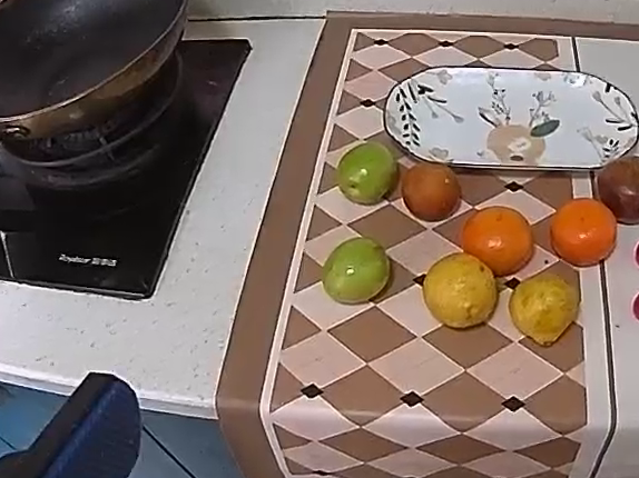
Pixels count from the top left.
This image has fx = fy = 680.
From the camera's view, which of the two is not the leftmost: the wok or the brown fruit seen at (631, 182)?
(A) the wok
(B) the brown fruit

(B) the brown fruit

Placing a thin print of this photo face down on a lightbox and looking down through the paper, which side would the brown fruit seen at (631, 182) appear on: left or right?
(A) left
(B) right

(A) left

